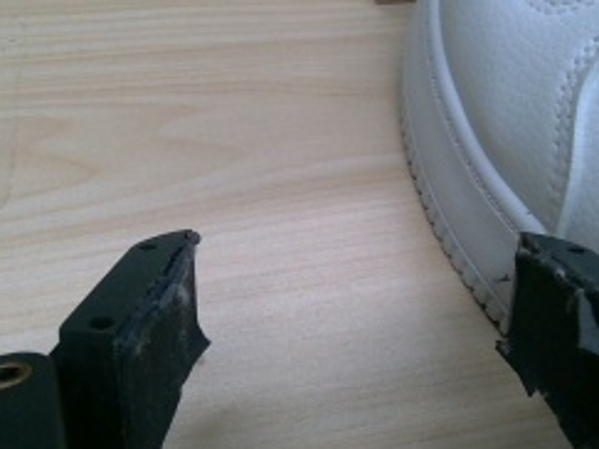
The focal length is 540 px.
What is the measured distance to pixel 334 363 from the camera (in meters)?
0.122

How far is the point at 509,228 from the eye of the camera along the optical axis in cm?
11.8

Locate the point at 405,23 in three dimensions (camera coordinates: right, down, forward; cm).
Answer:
(4.1, -7.6, 20.6)

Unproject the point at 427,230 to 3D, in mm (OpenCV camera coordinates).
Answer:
(35, 2, 146)

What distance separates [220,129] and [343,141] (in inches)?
1.50

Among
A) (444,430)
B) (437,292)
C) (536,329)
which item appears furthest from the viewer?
(437,292)

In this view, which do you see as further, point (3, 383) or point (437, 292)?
point (437, 292)

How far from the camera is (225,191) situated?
15.2 cm

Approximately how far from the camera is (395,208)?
15.1 centimetres

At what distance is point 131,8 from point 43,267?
4.53 inches

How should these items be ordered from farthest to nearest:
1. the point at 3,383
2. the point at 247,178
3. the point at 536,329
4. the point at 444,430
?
1. the point at 247,178
2. the point at 444,430
3. the point at 536,329
4. the point at 3,383

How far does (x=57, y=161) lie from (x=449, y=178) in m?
0.110

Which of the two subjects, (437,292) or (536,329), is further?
(437,292)

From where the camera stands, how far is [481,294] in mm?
131

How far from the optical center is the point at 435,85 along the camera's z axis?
145 millimetres

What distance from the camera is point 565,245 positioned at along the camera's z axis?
3.67 inches

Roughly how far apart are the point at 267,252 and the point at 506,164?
0.062 meters

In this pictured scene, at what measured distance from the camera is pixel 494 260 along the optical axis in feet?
0.409

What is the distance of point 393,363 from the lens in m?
0.123

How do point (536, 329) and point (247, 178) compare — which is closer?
point (536, 329)

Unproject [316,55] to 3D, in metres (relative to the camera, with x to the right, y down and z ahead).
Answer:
(0.006, -0.059, 0.191)

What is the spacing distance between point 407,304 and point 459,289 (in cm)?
1.5

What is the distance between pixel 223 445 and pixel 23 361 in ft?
0.184
